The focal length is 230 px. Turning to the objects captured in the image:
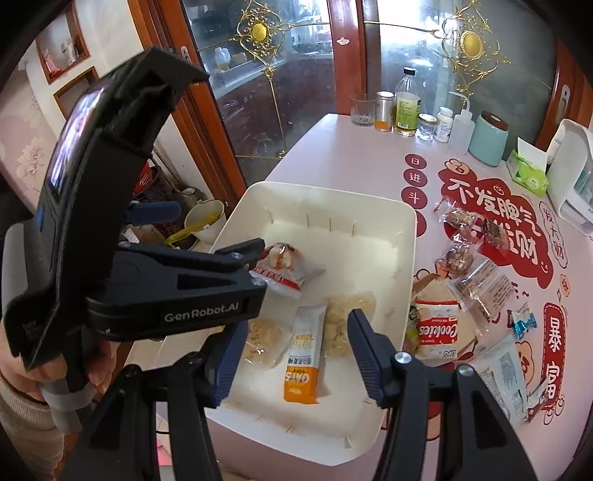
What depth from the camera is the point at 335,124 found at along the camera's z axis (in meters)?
0.581

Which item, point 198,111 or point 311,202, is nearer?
point 311,202

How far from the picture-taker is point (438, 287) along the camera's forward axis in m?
0.280

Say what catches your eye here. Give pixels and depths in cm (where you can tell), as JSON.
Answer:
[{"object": "white appliance", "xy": [573, 185]}, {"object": "tissue box", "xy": [528, 174]}, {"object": "glass", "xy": [361, 109]}, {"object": "teal canister", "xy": [489, 139]}, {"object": "white bin", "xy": [404, 222], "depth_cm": 28.6}, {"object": "red-and-white snack packet", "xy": [285, 270], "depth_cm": 27.7}]

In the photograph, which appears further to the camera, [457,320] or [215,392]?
[457,320]

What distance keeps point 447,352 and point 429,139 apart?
0.557m

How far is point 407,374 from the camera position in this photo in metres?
0.066

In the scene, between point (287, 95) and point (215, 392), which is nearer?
point (215, 392)

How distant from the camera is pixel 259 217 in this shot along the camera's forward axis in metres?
0.370

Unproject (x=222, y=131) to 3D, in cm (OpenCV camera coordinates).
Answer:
(-35.4, -57.5, 91.1)

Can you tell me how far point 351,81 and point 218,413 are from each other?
0.789 metres

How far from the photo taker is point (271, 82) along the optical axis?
25.31 inches

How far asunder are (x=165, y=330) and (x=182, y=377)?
0.77 inches

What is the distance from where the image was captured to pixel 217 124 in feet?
2.888

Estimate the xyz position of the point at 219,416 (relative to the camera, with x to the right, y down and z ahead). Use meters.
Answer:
(-0.082, 0.169, 0.180)

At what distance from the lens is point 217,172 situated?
3.705 feet

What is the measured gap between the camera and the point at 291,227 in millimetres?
385

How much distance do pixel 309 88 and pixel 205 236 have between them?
0.981 m
